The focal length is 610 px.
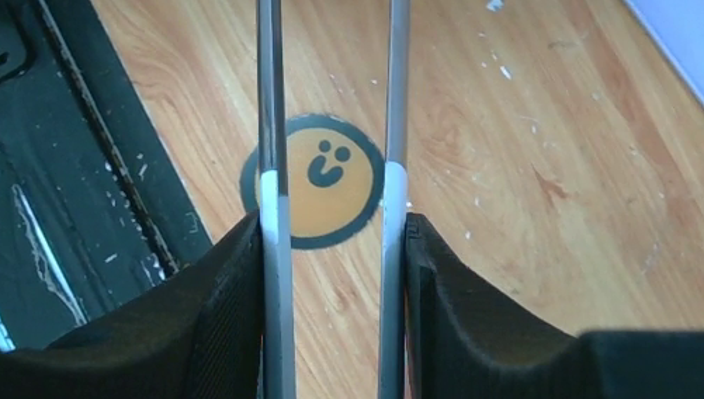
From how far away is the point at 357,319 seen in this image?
15.06 inches

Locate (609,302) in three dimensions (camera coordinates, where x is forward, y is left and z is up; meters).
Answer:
(0.360, -0.153, -0.061)

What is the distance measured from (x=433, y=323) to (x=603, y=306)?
307 mm

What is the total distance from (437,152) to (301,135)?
0.277 ft

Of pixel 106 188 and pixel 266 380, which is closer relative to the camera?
pixel 266 380

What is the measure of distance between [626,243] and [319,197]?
0.185 meters

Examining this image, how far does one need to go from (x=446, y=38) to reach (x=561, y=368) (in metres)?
0.336

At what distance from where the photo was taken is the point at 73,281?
40.6 cm

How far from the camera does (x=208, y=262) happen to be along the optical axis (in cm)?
11.0

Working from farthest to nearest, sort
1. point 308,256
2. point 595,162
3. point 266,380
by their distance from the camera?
point 308,256 → point 595,162 → point 266,380

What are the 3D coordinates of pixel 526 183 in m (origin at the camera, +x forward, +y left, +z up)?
(0.359, -0.104, 0.010)

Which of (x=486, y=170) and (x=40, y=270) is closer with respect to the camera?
(x=486, y=170)

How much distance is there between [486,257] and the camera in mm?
367

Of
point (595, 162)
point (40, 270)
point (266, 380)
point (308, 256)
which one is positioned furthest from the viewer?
point (40, 270)

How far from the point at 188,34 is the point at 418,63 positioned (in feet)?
0.482

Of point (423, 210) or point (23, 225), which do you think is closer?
point (423, 210)

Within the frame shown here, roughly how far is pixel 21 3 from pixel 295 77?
195 millimetres

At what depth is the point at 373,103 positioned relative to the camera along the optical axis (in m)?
0.367

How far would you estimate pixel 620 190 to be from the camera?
352 millimetres

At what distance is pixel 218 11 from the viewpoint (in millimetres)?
375

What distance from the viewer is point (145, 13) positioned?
0.382m

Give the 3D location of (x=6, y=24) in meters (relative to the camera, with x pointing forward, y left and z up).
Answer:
(0.388, 0.226, 0.114)

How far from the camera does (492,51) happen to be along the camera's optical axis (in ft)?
1.160
